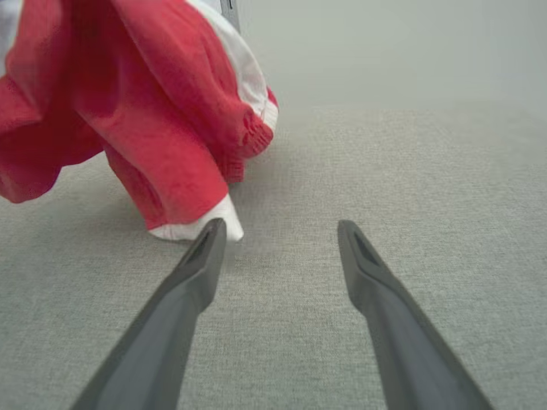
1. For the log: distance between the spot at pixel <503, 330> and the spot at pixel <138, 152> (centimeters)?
22 cm
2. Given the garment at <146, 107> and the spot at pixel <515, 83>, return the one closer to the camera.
The nearer one is the garment at <146, 107>.
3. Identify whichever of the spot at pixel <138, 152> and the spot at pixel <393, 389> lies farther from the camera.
The spot at pixel <138, 152>, I'd say.
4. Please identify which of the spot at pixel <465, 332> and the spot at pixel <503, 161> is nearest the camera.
The spot at pixel <465, 332>, it seems.
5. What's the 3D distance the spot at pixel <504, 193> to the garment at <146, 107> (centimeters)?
Looks like 27 cm.
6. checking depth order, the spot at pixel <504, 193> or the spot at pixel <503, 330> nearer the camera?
It's the spot at pixel <503, 330>.
